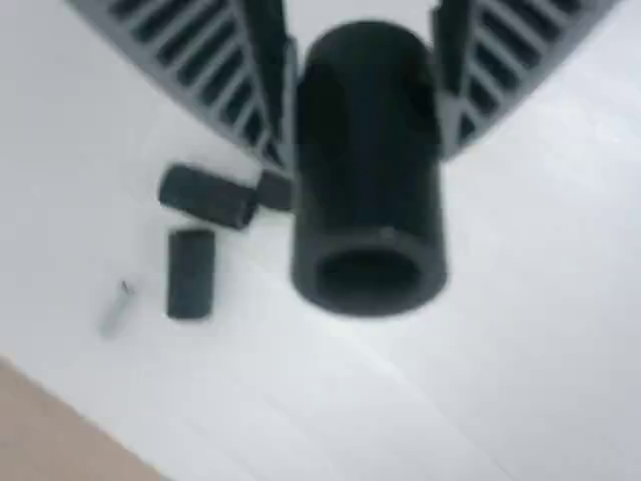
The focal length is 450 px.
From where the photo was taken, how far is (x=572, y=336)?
1.045 ft

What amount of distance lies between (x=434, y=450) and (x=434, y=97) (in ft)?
0.81

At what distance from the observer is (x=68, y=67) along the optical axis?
35.9 cm

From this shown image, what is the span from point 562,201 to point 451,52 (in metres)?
0.29

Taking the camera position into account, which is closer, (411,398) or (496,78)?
(496,78)

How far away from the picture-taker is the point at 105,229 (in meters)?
0.32

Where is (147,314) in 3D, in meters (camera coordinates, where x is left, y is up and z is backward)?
(0.111, -0.054, -0.303)

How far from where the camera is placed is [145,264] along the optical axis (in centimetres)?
31.4

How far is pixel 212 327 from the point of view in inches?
11.95

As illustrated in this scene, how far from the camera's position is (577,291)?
0.33m

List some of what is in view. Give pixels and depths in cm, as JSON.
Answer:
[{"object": "black sleeve", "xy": [369, 179], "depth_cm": 10.3}]

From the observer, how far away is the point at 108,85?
35.7cm

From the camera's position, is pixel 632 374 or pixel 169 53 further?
pixel 632 374

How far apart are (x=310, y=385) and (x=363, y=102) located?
0.23 metres

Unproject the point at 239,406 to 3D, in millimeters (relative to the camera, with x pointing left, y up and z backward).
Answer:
(47, -109, -288)

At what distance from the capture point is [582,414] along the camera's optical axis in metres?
0.30
